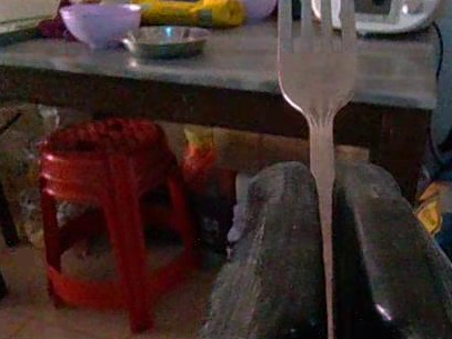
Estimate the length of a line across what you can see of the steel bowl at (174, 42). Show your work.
Real span ≈ 13.3 cm
Edge pixels: (123, 42), (204, 42)
Span in the image = 204 − 123 = 81 px
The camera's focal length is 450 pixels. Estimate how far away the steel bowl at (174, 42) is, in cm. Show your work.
Depth = focal length × real span / span in the image = 450 × 13.3 / 81 = 73.9 cm
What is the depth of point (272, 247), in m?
0.066
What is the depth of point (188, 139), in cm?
134.3
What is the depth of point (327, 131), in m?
0.115
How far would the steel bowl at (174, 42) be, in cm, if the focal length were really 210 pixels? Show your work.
Depth = focal length × real span / span in the image = 210 × 13.3 / 81 = 34.5 cm
